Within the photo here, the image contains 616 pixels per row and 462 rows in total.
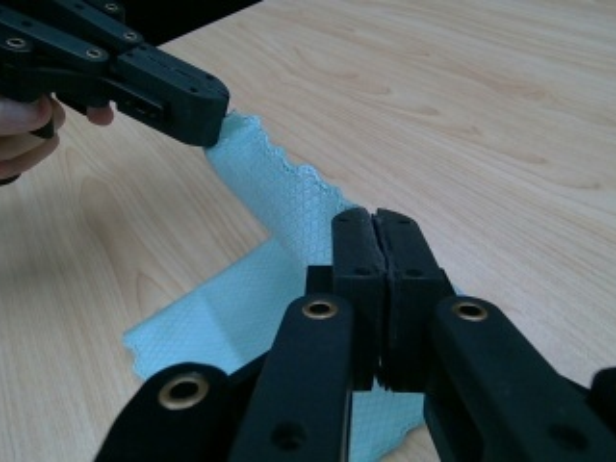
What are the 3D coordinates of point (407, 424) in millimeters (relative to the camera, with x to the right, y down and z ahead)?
(38, 74, 158)

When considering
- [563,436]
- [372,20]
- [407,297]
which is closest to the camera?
[563,436]

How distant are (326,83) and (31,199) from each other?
9.72 inches

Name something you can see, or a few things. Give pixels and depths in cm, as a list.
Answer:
- cloth (283,203): 15.4 cm

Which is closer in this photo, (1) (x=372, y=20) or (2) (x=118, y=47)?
(2) (x=118, y=47)

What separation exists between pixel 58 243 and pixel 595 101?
1.216 feet

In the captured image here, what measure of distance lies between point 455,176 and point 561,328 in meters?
0.109

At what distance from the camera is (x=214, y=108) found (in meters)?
0.163

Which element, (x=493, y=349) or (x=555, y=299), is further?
(x=555, y=299)

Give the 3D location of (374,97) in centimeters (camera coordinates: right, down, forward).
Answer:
(5.3, -10.6, 32.7)

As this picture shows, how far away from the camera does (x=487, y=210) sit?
0.736 ft

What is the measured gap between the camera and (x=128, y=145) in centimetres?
35.3

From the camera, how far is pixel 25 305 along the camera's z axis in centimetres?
25.1

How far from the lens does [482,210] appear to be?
0.225m

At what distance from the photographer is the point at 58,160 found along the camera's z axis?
0.359m

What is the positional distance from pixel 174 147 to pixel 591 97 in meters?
0.307

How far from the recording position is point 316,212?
0.141 metres

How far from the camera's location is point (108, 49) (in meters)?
0.171
